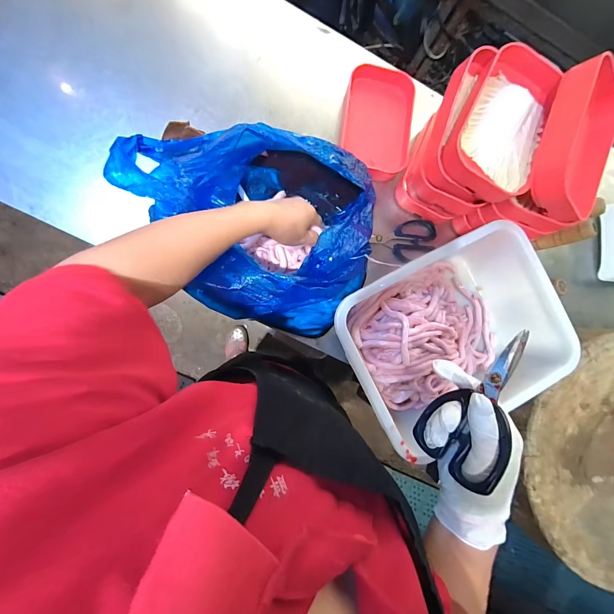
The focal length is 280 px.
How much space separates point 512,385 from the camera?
0.479m

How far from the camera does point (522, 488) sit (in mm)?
445

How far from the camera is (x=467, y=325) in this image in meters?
0.521

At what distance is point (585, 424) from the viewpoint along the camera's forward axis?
45.6cm

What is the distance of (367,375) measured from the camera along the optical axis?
0.393 m

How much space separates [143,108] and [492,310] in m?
0.707

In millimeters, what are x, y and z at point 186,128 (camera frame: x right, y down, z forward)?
(-200, -296, 470)

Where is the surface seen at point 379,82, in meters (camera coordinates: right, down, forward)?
(0.129, -0.400, 0.507)

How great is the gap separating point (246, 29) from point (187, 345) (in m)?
1.056

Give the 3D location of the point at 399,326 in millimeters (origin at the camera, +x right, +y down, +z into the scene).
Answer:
(138, 29, 423)

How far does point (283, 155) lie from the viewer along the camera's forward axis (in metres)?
0.502

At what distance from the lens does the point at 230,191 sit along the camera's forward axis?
1.407 feet

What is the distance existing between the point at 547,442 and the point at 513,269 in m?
0.276

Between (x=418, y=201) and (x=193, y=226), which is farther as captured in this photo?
(x=418, y=201)

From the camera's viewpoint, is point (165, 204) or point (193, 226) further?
point (165, 204)

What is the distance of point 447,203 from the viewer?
1.464 ft

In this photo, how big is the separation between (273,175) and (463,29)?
95.7 centimetres

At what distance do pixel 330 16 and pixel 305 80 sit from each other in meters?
0.857

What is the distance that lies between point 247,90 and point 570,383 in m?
0.732

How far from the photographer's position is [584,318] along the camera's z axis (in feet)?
1.925

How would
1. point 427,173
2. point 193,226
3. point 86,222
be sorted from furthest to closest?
point 86,222 → point 427,173 → point 193,226

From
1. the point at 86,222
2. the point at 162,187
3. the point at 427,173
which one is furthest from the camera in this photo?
the point at 86,222

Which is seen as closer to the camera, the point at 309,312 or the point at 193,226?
the point at 193,226
